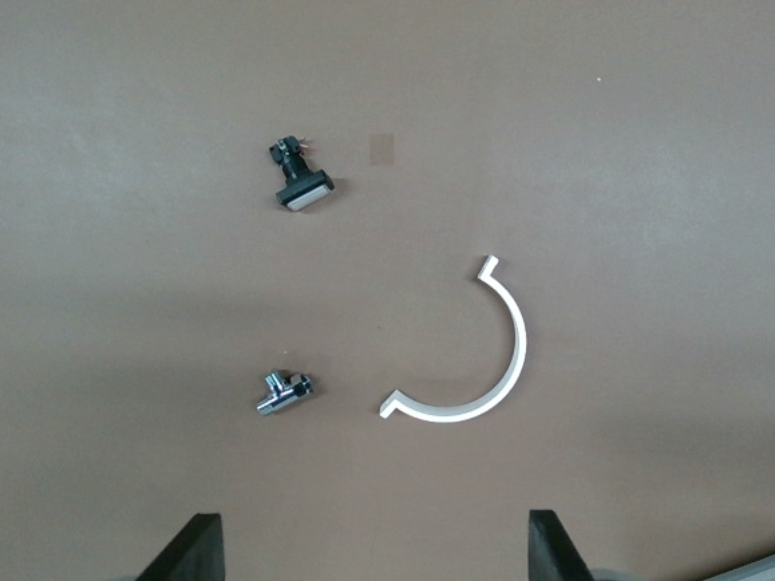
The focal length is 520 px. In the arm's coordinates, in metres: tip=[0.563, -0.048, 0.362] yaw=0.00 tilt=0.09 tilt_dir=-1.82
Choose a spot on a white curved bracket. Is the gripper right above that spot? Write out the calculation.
White curved bracket: at (517, 352)
Where the gripper would land: (408, 325)
Error right in the image ≈ 0.108 m
Error up in the image ≈ -0.027 m
Image right, in the arm's axes = (cos(yaw), sin(yaw)) = (cos(0.00), sin(0.00)) = (1.000, 0.000)
Image up, in the arm's axes = (-sin(yaw), cos(yaw)) = (0.000, 1.000)
Move = error right × image right + error up × image up = 0.108 × (1.000, 0.000) + (-0.027) × (0.000, 1.000) = (0.108, -0.027) m
Goal = tip + move = (0.563, -0.048) + (0.108, -0.027) = (0.671, -0.075) m
Length of the move = √(0.108² + (-0.027)²) = 0.111 m
Lined up (within 0.02 m)? 0.111 ≥ 0.02, so no
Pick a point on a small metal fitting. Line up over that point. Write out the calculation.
Small metal fitting: at (284, 392)
Where the gripper would land: (408, 325)
Error right in the image ≈ -0.126 m
Error up in the image ≈ -0.064 m
Image right, in the arm's axes = (cos(yaw), sin(yaw)) = (cos(0.00), sin(0.00)) = (1.000, 0.000)
Image up, in the arm's axes = (-sin(yaw), cos(yaw)) = (0.000, 1.000)
Move = error right × image right + error up × image up = -0.126 × (1.000, 0.000) + (-0.064) × (0.000, 1.000) = (-0.126, -0.064) m
Goal = tip + move = (0.563, -0.048) + (-0.126, -0.064) = (0.437, -0.112) m
Length of the move = √((-0.126)² + (-0.064)²) = 0.141 m
Lined up already (within 0.02 m)? 0.141 ≥ 0.02, so no
